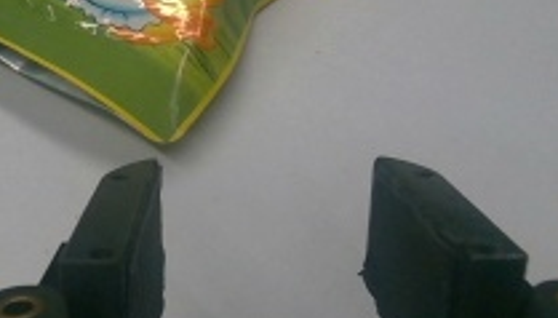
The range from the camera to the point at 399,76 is 20 centimetres.
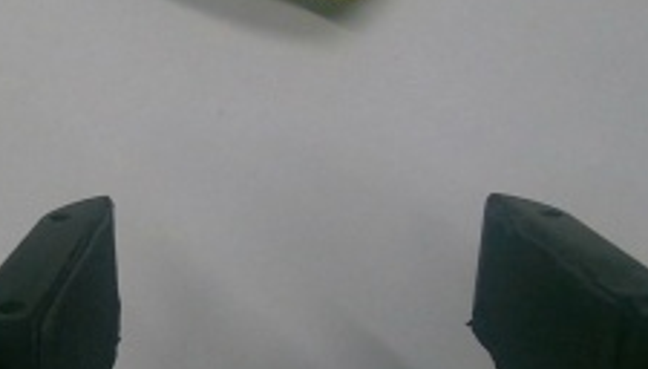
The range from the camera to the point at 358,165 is 16 centimetres.
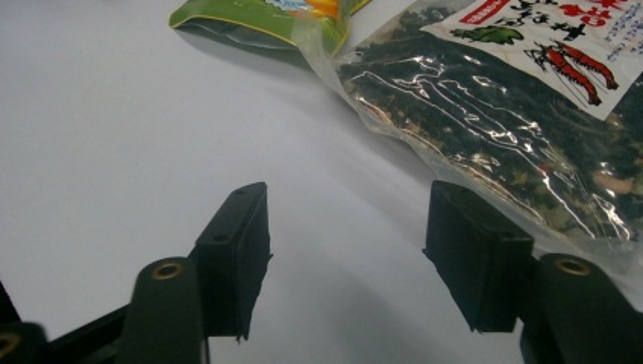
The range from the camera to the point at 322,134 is 18 centimetres.
